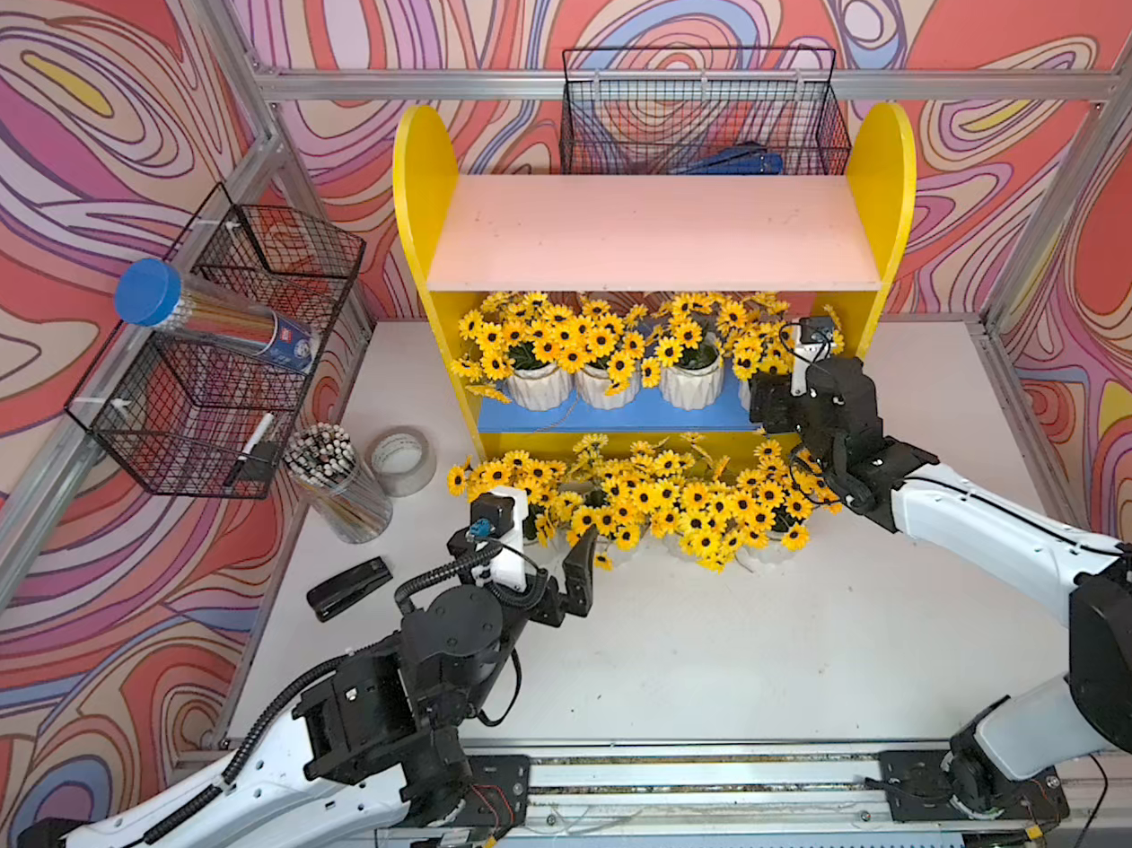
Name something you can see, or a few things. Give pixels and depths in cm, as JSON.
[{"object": "clear cup of pencils", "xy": [320, 458], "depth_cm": 81.5}, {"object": "clear tube with blue cap", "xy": [292, 342], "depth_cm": 77.0}]
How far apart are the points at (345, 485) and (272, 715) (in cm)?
39.1
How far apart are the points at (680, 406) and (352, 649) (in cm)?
50.1
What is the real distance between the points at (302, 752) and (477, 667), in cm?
14.0
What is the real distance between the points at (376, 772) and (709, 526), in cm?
44.3
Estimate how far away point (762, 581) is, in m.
0.920
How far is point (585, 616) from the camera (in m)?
0.631
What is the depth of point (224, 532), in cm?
86.7
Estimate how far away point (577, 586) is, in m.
0.611
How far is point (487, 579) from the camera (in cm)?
56.4
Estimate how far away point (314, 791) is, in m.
0.476
